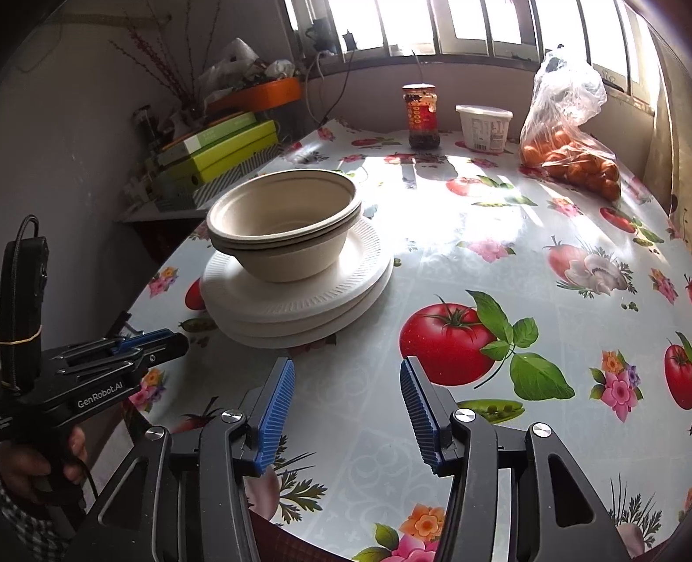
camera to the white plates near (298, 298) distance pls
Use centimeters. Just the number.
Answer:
19.7
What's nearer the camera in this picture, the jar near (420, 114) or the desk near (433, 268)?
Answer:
desk
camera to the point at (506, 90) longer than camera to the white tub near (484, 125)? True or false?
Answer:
True
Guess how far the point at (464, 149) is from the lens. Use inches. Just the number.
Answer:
18.4
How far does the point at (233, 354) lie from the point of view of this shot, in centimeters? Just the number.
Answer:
19.8
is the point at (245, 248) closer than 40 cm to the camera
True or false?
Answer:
True
